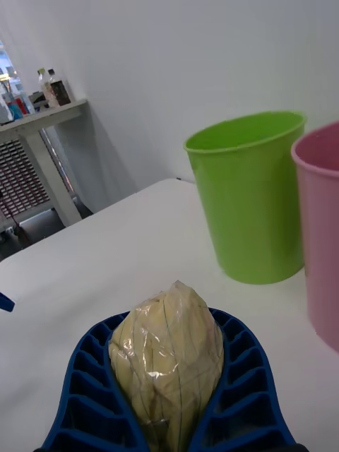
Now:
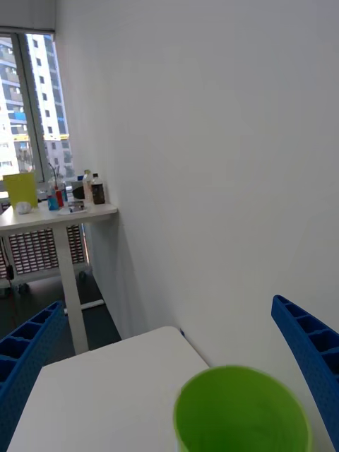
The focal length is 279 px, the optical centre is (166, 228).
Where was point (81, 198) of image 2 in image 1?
[44, 110]
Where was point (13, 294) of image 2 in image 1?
[10, 237]
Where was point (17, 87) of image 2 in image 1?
out of view
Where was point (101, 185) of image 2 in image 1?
[60, 82]
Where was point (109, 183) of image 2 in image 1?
[69, 75]
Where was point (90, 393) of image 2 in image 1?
[107, 232]
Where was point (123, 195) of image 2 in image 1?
[87, 77]
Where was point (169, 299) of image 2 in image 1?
[159, 156]
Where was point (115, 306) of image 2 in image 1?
hidden
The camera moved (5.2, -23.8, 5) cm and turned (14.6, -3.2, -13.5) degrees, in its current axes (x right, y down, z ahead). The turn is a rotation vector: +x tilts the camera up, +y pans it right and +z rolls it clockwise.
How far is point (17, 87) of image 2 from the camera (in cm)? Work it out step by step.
In image 1: out of view, so can't triangulate
Estimated depth ≈ 280.1 cm
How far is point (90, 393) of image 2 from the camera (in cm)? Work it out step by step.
In image 1: (107, 232)
Lens distortion: small
With the camera's turn undone = (107, 232) rotated by (-14.6, 3.2, 13.5) degrees = (114, 291)
Parallax in y = 291 − 393 = -102 px
Pixels from centre = 291 − 228 = 63 px
Depth = (focal length × move down − pixels from centre × move ahead) / parallax = (279 × (-23.8) − 63 × 5) / (-102) = (-6640.2 − 315) / (-102) = -6955.2 / (-102) = 68.2 cm
